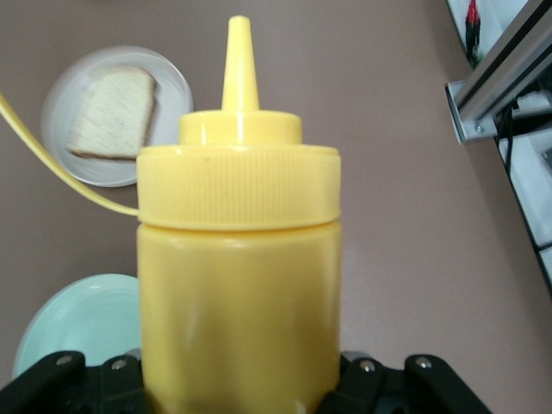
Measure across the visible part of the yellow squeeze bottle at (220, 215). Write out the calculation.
True size: about 5.3 cm
Edges: (139, 215), (339, 215)
Size in the image = 339 - 139 = 200 px
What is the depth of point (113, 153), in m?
0.439
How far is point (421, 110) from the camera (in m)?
0.437
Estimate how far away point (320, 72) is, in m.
0.465
